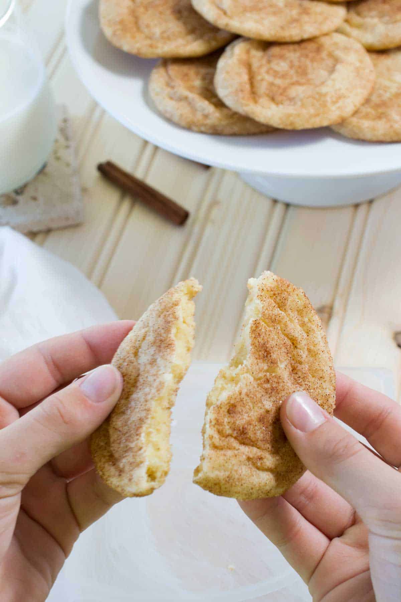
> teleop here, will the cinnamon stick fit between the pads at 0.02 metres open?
Yes
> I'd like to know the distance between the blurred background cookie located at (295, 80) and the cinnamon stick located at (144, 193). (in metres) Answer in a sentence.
Going straight from the blurred background cookie located at (295, 80) to the cinnamon stick located at (144, 193) covers 0.121 metres.
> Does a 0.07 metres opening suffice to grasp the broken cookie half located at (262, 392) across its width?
Yes
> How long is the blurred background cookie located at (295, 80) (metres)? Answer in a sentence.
Lengthwise, the blurred background cookie located at (295, 80) comes in at around 0.077 metres.
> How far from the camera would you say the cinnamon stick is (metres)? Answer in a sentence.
The estimated depth of the cinnamon stick from the camera is 0.535 metres.
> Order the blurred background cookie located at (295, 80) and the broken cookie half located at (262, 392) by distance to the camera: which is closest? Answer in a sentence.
Of the blurred background cookie located at (295, 80) and the broken cookie half located at (262, 392), the shallower in depth is the broken cookie half.
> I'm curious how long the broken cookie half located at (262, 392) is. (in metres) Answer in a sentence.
The real-world length of the broken cookie half located at (262, 392) comes to approximately 0.084 metres.
